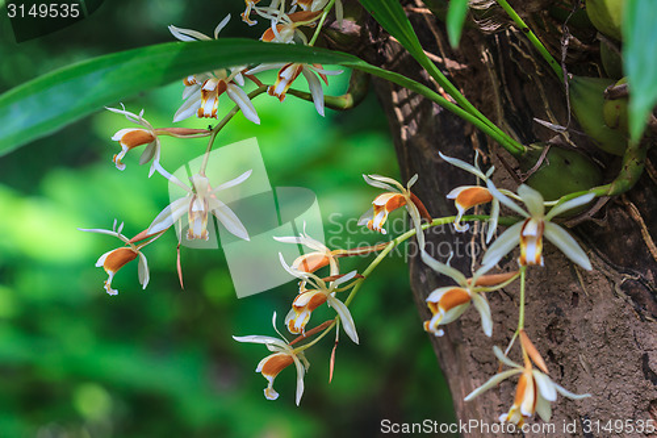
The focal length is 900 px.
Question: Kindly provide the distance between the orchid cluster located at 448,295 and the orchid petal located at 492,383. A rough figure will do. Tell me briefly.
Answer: About 33 mm apart.

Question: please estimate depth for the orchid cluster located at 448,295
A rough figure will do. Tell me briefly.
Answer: It's about 313 mm away.

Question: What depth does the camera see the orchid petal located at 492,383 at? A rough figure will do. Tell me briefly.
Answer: Roughly 310 mm.

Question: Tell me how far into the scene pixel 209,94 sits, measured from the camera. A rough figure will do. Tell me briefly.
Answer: Its depth is about 360 mm.

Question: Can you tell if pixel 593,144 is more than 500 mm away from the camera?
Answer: No.

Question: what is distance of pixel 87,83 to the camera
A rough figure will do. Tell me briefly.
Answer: The depth is 291 mm.

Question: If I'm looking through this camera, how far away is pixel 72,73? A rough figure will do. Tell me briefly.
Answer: That's 293 mm.

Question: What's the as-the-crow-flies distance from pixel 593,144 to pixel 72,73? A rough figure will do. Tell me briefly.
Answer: Roughly 208 mm in a straight line.

